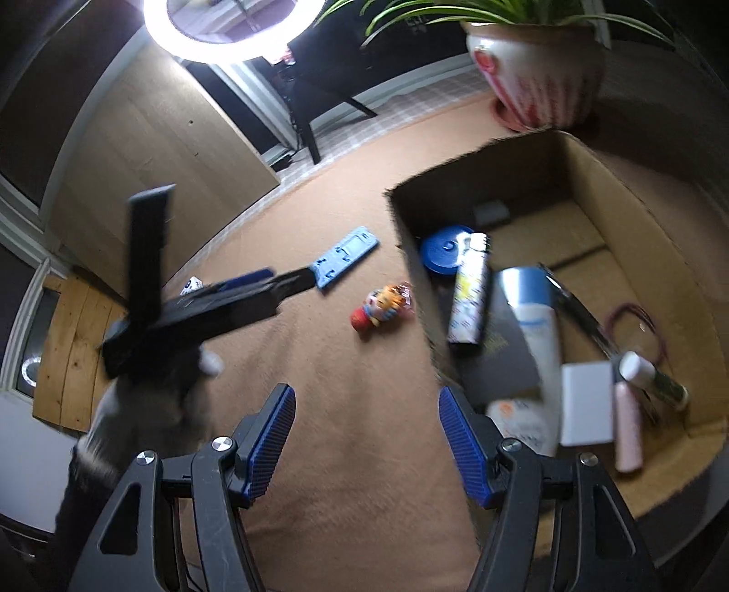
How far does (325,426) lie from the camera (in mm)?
225

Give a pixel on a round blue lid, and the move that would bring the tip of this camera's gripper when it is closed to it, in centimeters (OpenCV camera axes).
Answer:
(444, 250), offset (6.1, -8.9, 8.3)

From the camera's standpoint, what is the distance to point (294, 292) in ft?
0.695

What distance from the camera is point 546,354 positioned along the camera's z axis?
138mm

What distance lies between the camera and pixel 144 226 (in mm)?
117

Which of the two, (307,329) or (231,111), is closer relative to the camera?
(307,329)

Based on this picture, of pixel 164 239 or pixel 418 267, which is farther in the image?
pixel 418 267

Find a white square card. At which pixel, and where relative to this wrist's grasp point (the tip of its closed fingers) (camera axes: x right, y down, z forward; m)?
[586,403], offset (0.123, 0.012, -0.012)

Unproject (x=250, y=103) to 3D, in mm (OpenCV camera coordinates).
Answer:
(-219, -405, 387)

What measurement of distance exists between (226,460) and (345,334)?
0.620 feet

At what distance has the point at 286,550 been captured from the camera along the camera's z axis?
0.612 feet

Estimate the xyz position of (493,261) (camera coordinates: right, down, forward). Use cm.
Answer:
(10.2, -4.4, 20.6)

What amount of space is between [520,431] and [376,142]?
41.2 cm

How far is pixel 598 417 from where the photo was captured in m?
0.110

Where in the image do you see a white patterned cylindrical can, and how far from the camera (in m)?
[469, 291], 0.177 m

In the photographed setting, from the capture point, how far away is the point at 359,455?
0.201m

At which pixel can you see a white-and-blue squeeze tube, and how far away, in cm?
(538,318), 14.8 cm

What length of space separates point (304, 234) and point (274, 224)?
83 mm

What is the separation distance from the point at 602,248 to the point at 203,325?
291 mm

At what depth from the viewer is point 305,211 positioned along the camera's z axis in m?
0.367

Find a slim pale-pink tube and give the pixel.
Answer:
[629,428]

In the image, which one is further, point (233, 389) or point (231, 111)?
point (231, 111)
